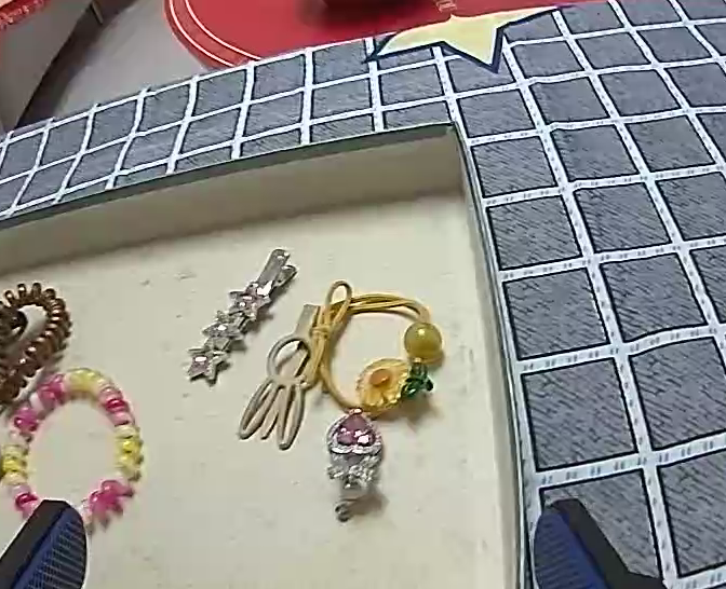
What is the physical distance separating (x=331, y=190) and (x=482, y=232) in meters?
0.086

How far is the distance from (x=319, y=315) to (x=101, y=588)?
12.7cm

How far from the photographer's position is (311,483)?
0.698 ft

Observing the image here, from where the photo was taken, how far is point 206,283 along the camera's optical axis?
284mm

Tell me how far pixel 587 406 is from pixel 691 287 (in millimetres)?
67

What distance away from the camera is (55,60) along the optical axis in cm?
194.0

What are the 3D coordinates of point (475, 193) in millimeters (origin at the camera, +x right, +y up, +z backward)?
(41, 37, -237)

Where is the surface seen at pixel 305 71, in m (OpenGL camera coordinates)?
(-0.034, 0.138, -0.394)

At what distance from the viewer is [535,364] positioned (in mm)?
227

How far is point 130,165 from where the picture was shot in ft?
1.216

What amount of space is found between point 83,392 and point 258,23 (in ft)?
1.960

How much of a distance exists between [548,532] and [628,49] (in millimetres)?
315

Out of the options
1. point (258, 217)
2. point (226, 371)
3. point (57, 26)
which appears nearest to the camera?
point (226, 371)

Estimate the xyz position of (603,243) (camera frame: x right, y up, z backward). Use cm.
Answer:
(9.6, 2.1, -25.4)

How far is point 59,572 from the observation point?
0.097 m

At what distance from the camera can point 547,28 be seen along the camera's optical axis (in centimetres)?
36.6

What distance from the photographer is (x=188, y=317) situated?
0.894 ft

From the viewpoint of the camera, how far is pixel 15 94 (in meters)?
1.400

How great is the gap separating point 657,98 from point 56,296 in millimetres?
317

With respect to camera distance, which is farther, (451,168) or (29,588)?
(451,168)

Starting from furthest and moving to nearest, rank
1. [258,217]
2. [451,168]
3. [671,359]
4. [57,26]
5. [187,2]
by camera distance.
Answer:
[57,26]
[187,2]
[258,217]
[451,168]
[671,359]

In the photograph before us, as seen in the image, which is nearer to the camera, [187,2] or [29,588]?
[29,588]

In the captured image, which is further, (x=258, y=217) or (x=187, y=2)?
(x=187, y=2)
